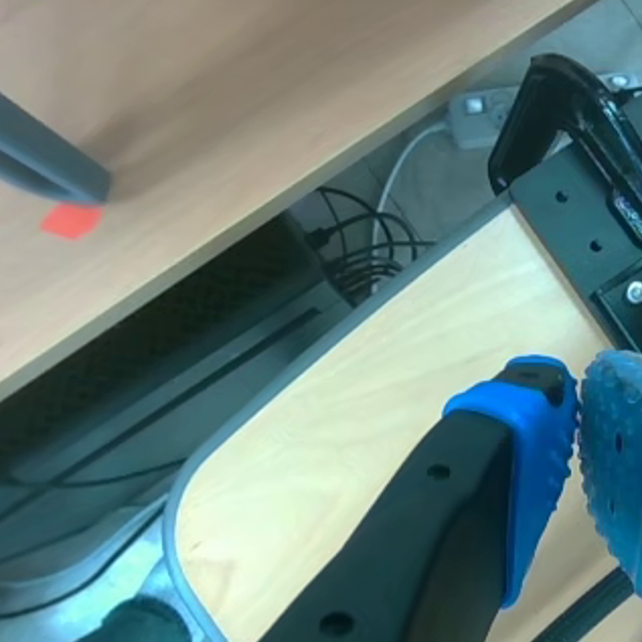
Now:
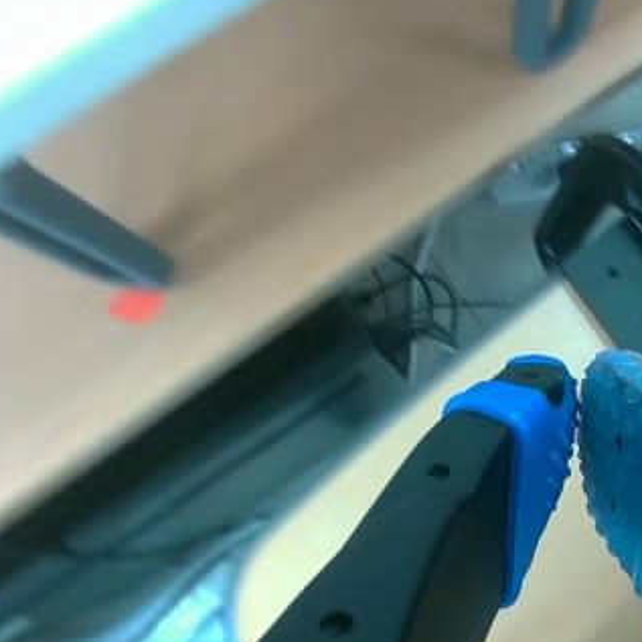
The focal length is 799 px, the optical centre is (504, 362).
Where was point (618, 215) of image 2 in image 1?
[568, 140]
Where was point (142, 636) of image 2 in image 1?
[97, 575]
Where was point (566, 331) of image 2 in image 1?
[512, 255]
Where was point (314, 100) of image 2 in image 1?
[258, 13]
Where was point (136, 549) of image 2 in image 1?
[84, 481]
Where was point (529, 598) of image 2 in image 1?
hidden
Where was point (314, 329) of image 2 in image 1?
[264, 258]
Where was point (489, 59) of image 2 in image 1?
out of view
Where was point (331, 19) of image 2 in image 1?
out of view
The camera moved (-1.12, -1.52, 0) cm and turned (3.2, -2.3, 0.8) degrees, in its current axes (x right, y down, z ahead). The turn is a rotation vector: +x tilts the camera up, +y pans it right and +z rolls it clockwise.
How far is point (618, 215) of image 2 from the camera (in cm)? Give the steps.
Same point in image 1: (568, 140)
Lens distortion: small
Corrected for the turn = (568, 140) rotated by (-3.2, 2.3, -0.8) degrees = (597, 186)
Parallax in y = 186 − 215 = -29 px
Pixels from centre = 186 − 362 = -176 px
Depth = (focal length × move down − pixels from centre × move ahead) / parallax = (799 × (-1.52) − (-176) × 0) / (-29) = (-1214.48 − 0) / (-29) = -1214.48 / (-29) = 41.9 cm
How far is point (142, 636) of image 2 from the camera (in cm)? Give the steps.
Same point in image 1: (97, 575)
Lens distortion: small
Corrected for the turn = (97, 575) rotated by (-3.2, 2.3, -0.8) degrees = (134, 624)
Parallax in y = 624 − 636 = -12 px
Pixels from centre = 624 − 362 = 262 px
Depth = (focal length × move down − pixels from centre × move ahead) / parallax = (799 × (-1.52) − 262 × 0) / (-12) = (-1214.48 − 0) / (-12) = -1214.48 / (-12) = 101.2 cm
